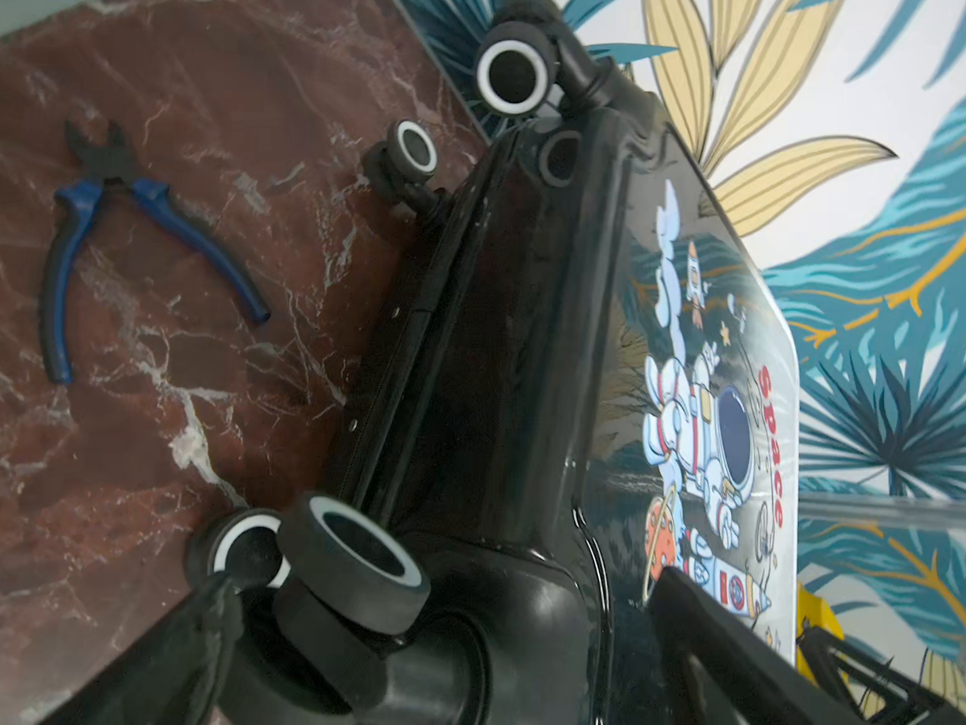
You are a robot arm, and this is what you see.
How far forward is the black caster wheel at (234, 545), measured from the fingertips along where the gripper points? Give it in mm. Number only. 109
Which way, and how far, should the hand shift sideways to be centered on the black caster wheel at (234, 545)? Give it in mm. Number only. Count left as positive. +123
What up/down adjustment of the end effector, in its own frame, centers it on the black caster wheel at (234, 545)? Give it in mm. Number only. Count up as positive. -121
